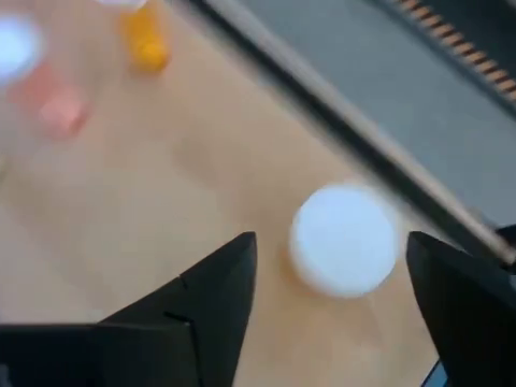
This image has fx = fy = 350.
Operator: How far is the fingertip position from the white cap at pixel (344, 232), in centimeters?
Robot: 3.3 centimetres
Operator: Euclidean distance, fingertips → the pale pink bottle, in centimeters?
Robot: 15.7 centimetres
